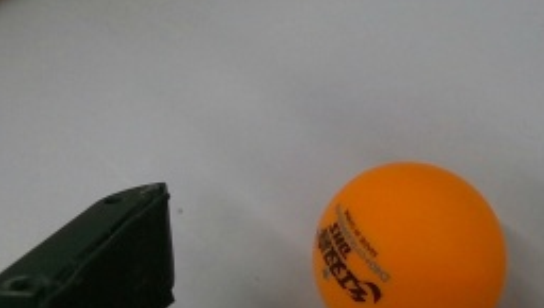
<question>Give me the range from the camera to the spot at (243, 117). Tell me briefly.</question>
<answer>0.149 m.</answer>
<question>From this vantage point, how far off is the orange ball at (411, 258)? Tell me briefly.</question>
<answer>The depth is 0.079 m.</answer>
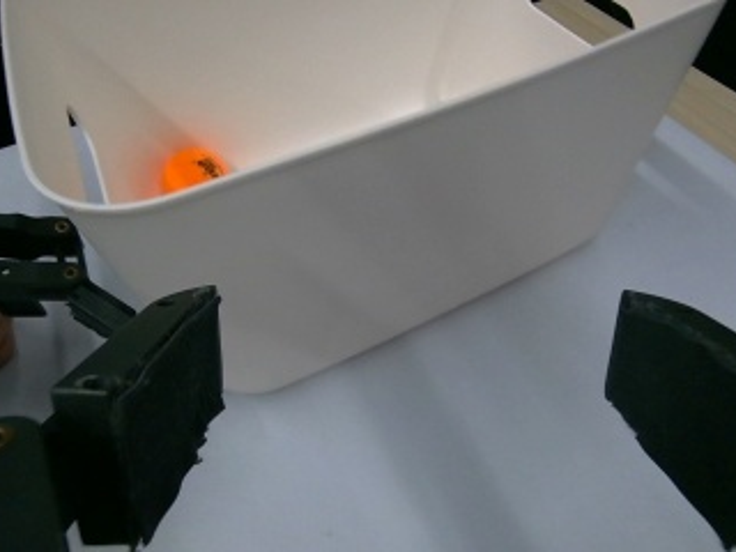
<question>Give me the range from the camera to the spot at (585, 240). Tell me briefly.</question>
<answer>0.282 m.</answer>
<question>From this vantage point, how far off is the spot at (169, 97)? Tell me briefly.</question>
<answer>The depth is 0.286 m.</answer>
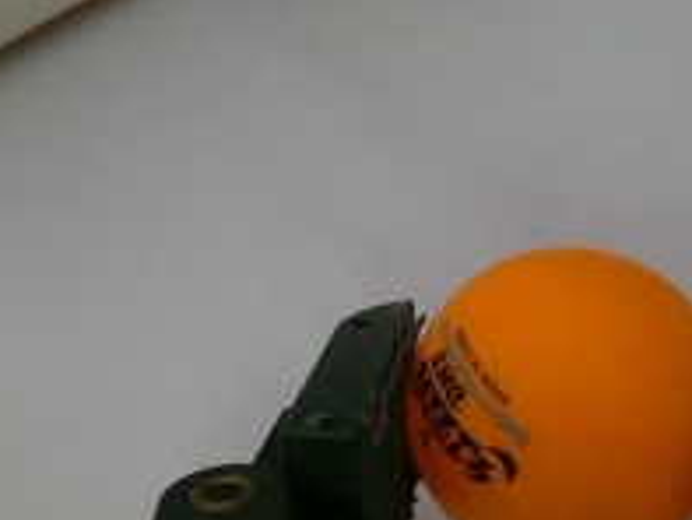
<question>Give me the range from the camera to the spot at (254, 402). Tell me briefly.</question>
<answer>0.142 m.</answer>
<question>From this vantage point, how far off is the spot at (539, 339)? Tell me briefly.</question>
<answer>The depth is 0.067 m.</answer>
